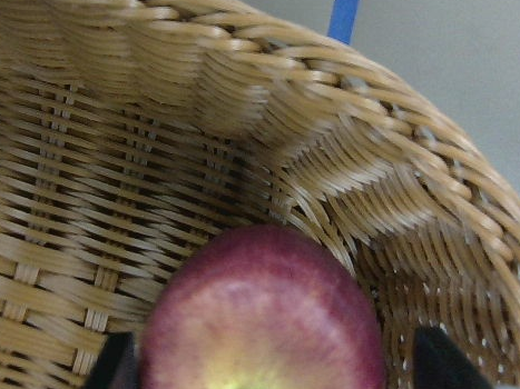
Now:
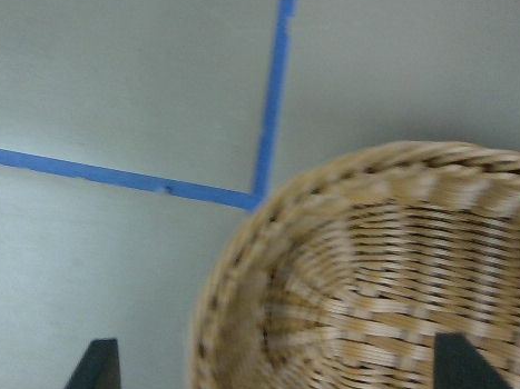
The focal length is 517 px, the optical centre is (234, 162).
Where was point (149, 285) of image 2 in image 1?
out of view
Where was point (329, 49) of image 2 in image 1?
out of view
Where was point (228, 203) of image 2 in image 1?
out of view
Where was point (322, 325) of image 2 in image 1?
out of view
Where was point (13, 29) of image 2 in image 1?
out of view
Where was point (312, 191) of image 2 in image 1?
out of view
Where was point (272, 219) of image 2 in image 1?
out of view
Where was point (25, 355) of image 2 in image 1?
out of view
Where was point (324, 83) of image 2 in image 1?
out of view
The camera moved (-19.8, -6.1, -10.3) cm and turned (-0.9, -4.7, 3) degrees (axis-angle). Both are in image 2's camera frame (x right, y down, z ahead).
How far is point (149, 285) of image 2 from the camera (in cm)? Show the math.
Same point in image 1: out of view, so can't triangulate
Depth by eye ≈ 33.6 cm
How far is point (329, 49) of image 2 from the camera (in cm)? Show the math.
Same point in image 1: out of view, so can't triangulate
Depth by eye ≈ 31.7 cm
